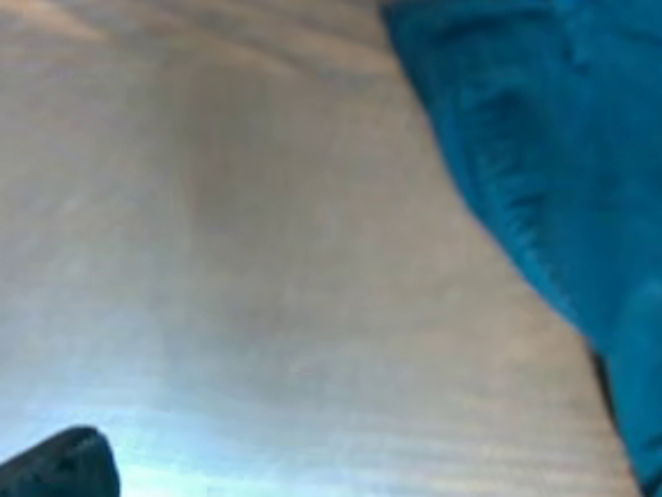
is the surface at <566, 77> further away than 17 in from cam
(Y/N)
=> N.
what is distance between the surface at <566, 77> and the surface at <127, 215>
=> Roughly 7.7 in.
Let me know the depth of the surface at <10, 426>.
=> Roughly 11.5 in.
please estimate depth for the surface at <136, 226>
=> Roughly 11.8 in.
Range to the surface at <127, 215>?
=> Roughly 11.8 in.
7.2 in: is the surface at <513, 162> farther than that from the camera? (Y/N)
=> Y.
